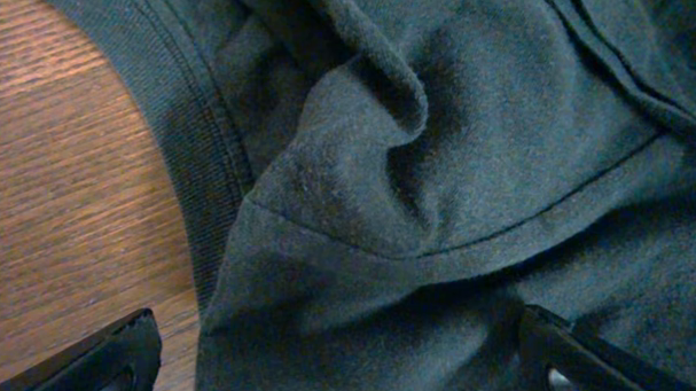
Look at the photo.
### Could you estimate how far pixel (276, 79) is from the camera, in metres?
around 0.112 m

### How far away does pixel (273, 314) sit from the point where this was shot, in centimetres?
around 10.1 cm

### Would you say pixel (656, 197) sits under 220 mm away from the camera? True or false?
true

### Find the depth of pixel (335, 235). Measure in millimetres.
around 91 mm

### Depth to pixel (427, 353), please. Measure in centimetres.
around 10.2 cm

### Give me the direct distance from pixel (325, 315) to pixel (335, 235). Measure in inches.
around 1.0 in

